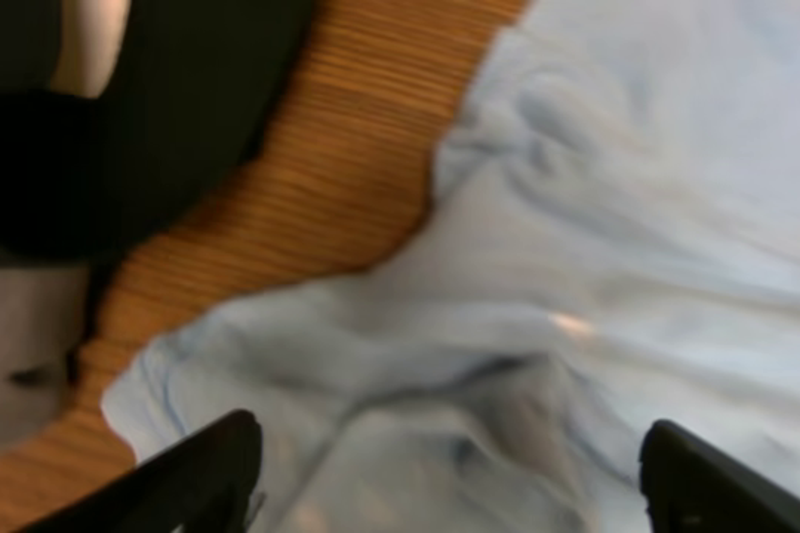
What left-right and up-down translation of the end effector aligns it with the grey garment at [30, 296], leaving depth alone?

125 millimeters to the left / 2 millimeters up

How far forward along the gripper's pointing direction does the grey garment at [30, 296] sit relative to the gripper's fingertips?

52 millimeters

